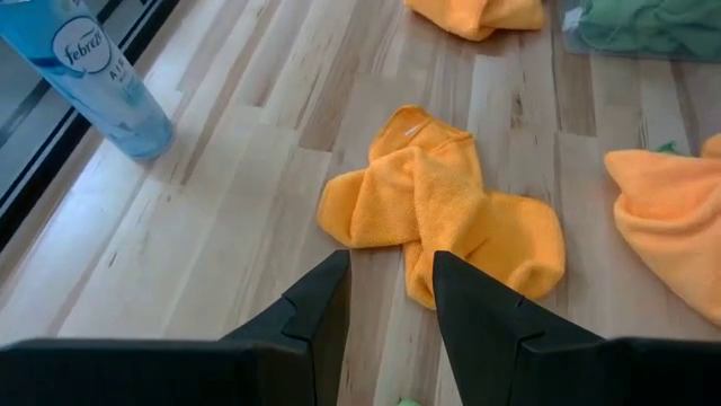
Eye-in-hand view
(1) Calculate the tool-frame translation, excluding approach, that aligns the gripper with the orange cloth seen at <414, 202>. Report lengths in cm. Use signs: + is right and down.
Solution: 3, 5
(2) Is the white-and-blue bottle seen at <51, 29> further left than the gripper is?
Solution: yep
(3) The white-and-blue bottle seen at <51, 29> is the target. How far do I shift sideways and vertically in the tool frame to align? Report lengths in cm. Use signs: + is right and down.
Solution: -23, -8
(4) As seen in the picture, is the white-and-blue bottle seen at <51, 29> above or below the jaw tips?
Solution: above
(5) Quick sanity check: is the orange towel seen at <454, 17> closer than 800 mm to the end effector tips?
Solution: yep
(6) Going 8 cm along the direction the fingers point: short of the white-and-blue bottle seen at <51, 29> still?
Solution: yep
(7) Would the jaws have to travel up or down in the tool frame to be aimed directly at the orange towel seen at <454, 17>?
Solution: up
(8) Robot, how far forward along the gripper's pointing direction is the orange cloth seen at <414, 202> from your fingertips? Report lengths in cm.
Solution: 20
